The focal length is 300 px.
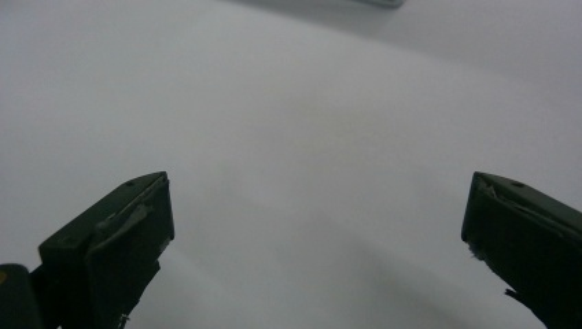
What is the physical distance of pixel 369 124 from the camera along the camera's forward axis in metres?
0.17

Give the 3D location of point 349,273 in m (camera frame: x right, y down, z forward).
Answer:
(0.027, 0.049, 0.134)

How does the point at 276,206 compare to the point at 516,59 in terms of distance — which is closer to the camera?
the point at 276,206

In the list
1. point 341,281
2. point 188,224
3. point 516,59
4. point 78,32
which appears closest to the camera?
point 341,281

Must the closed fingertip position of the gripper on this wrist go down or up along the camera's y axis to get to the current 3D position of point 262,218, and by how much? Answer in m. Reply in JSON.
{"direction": "down", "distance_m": 0.021}

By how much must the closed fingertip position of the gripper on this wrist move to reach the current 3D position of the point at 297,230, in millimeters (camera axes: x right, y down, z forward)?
(-6, 26, 35)

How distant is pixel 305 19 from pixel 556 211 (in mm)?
212

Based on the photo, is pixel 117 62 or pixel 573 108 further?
pixel 117 62

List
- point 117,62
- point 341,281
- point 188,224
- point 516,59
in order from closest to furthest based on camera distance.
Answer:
point 341,281
point 188,224
point 516,59
point 117,62

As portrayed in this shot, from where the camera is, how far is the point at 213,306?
133 mm

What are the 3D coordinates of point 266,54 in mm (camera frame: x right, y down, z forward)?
(-17, -80, 216)

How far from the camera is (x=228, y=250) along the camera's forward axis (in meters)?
0.14

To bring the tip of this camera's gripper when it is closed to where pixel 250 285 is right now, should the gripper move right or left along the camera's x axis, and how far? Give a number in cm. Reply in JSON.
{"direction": "left", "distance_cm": 2.7}

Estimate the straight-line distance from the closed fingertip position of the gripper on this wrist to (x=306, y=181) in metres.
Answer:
0.05

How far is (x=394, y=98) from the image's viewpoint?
0.18 m

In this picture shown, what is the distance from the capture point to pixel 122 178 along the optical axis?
173 millimetres

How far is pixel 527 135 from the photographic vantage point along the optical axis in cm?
16.0

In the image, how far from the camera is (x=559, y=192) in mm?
143

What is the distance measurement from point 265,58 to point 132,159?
4.42 inches

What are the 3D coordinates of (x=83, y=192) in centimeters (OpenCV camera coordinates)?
(-11.9, 1.6, 17.0)

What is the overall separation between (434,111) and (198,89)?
152 millimetres

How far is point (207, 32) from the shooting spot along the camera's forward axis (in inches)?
9.37

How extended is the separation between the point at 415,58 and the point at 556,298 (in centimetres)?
17.0

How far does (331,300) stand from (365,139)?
8.8 centimetres

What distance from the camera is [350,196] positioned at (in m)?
0.15

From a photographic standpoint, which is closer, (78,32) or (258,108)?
(258,108)

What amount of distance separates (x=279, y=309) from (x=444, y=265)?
7.5cm
